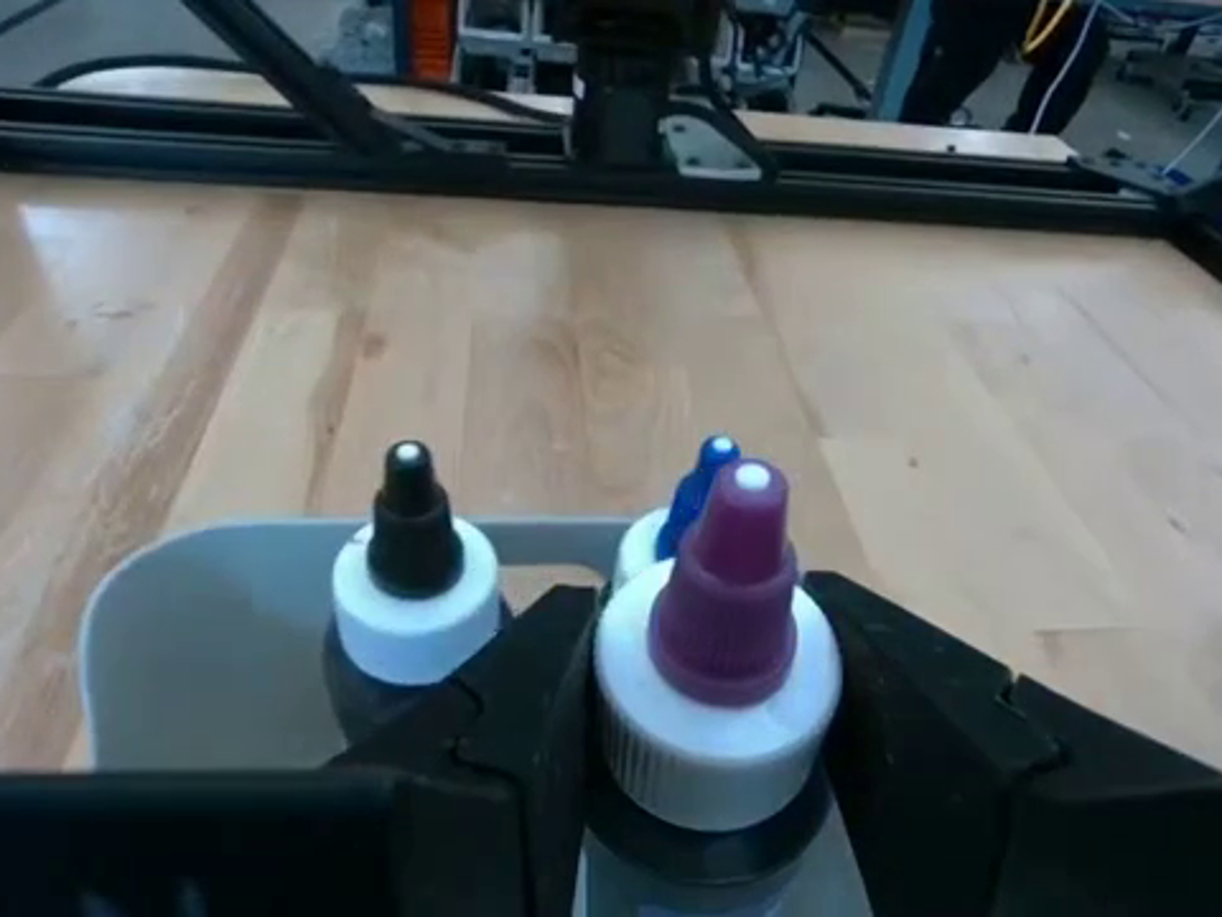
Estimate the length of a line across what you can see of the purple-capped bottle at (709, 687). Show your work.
Real size ≈ 2.5 cm
Endpoints: (598, 684), (837, 692)
Apparent size = √((837 − 598)² + (692 − 684)²) = 239 px
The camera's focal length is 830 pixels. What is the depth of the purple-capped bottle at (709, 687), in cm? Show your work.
Distance = focal length × real size ÷ apparent size = 830 × 2.5 ÷ 239 = 8.7 cm
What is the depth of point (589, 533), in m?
0.174
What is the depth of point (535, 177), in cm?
46.4
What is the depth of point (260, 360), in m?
0.337
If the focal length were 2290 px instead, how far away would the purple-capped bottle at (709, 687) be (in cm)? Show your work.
Distance = focal length × real size ÷ apparent size = 2290 × 2.5 ÷ 239 = 24.0 cm
